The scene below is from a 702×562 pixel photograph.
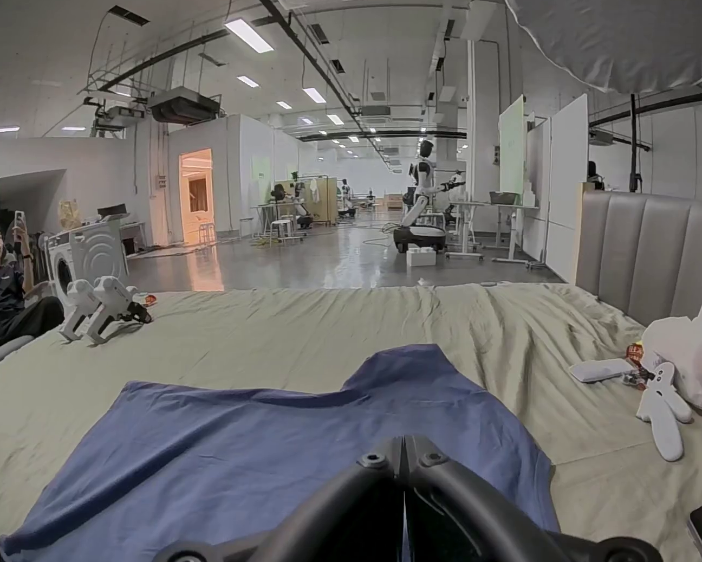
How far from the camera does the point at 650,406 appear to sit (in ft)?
0.899

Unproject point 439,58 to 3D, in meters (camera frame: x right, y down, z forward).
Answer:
(1.631, -4.868, 5.388)

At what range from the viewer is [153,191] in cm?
625.8

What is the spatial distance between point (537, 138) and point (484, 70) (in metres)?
2.722

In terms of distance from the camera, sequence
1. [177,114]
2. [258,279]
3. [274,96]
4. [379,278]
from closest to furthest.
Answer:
[379,278]
[258,279]
[177,114]
[274,96]

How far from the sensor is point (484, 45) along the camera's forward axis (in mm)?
4389

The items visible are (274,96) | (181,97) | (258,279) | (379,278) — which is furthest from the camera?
(274,96)

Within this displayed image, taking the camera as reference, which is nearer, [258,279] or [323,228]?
[258,279]

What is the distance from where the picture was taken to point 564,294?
0.810 m

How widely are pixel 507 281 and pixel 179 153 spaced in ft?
24.751

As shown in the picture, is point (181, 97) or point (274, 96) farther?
point (274, 96)

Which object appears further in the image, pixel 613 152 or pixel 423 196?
pixel 613 152

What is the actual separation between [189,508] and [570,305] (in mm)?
937

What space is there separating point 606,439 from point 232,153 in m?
7.477

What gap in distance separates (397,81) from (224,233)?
17.666 feet

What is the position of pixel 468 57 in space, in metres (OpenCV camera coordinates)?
(2.037, -4.476, 4.747)

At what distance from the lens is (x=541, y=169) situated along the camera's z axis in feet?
9.638

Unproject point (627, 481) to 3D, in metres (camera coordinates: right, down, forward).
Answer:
(0.314, 0.236, 0.203)

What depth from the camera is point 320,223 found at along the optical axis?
702.2 centimetres

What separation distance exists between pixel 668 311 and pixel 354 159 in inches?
279.52

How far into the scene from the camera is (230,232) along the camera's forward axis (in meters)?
6.732

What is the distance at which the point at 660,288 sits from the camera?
47.0cm

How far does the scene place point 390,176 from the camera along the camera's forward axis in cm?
664.7
